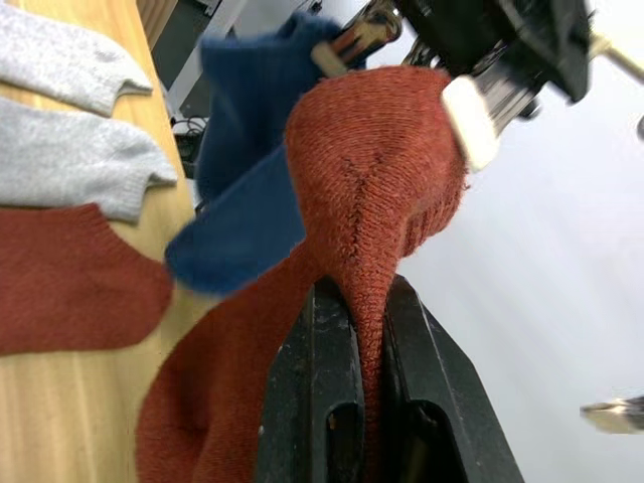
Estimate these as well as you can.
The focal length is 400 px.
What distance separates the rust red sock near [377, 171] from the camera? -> 8.3 cm.
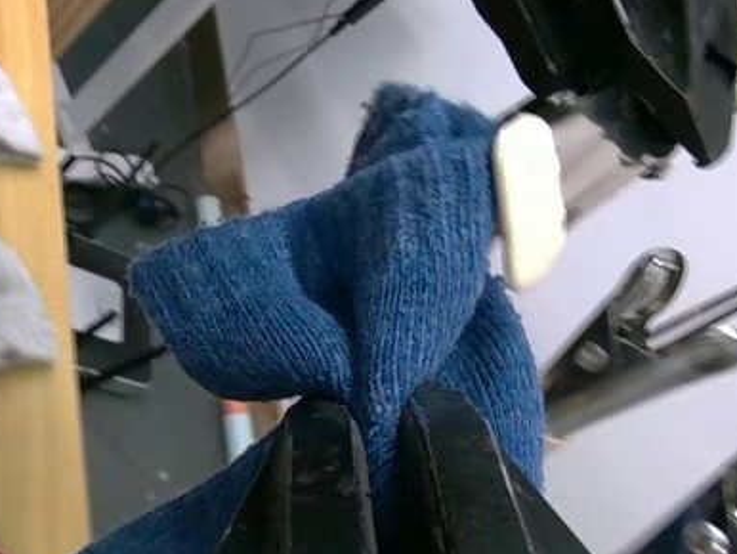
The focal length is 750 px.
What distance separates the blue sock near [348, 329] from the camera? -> 9.9 cm.
